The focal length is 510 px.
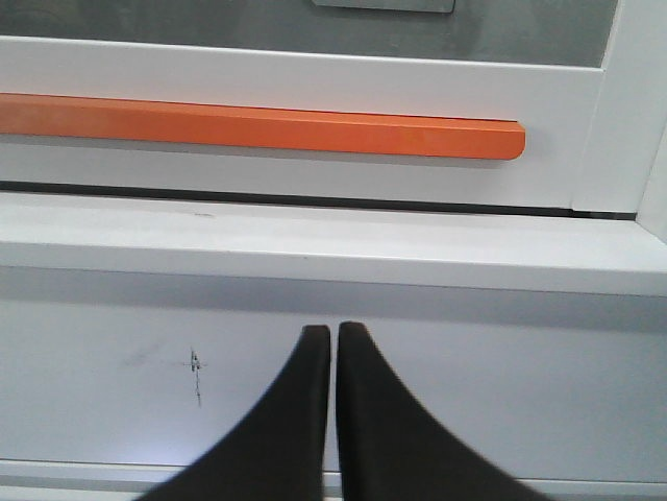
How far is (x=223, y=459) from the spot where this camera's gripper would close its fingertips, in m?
0.056

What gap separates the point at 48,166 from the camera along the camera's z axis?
0.367m

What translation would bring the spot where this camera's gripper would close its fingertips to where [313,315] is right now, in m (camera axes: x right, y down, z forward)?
(-0.018, 0.027, 0.249)

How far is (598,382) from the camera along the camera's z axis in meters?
0.392

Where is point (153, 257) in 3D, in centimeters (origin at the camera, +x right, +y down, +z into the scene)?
(-12.0, 1.3, 33.4)

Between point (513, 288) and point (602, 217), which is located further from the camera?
point (602, 217)

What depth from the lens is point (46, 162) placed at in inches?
14.37

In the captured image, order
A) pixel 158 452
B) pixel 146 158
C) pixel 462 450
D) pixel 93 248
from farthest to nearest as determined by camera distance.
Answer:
1. pixel 158 452
2. pixel 146 158
3. pixel 93 248
4. pixel 462 450

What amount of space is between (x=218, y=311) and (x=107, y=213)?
0.329ft

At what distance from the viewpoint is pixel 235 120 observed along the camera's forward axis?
0.340m

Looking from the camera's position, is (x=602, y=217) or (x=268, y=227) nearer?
(x=268, y=227)

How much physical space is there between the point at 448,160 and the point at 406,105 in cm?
4.9

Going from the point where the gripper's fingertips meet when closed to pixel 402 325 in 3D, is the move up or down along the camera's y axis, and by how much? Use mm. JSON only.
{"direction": "down", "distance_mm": 34}

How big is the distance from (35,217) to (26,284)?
0.154ft

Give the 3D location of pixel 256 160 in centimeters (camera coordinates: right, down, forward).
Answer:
(-5.7, -5.4, 36.4)

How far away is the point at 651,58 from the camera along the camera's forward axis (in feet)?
1.110

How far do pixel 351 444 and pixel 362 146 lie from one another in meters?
0.283

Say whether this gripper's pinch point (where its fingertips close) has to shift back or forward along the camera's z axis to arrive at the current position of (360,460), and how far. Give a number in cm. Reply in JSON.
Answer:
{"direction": "back", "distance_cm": 5.0}

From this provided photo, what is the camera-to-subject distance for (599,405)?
15.80 inches

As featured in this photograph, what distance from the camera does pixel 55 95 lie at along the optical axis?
35.0 centimetres

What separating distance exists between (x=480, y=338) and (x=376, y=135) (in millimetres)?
165

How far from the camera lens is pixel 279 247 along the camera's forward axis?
1.112 feet

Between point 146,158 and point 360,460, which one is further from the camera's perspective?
point 146,158

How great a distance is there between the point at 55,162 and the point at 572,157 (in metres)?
0.368

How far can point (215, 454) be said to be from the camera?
0.223 feet

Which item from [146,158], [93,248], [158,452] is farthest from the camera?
[158,452]

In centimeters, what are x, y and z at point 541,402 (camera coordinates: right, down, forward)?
(15.7, 12.8, 40.0)
